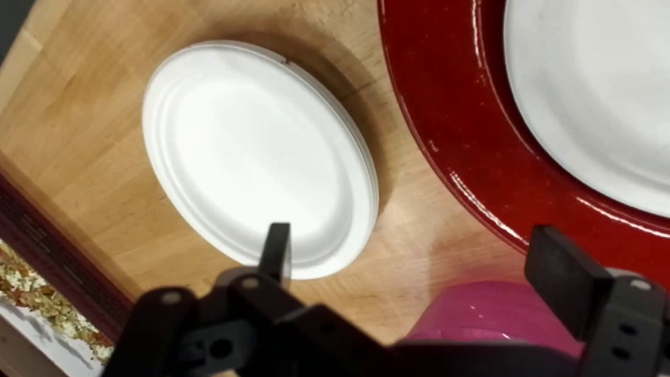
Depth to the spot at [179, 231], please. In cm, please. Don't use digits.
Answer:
thirty-five centimetres
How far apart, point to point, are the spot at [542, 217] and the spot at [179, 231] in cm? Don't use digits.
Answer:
twenty-seven centimetres
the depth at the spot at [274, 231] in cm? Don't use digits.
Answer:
fourteen centimetres
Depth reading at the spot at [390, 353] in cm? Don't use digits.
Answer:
eight centimetres
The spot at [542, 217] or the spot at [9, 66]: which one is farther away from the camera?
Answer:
the spot at [9, 66]
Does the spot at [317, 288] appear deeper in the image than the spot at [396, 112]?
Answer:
yep
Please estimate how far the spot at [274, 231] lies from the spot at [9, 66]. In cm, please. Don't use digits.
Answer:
thirty centimetres
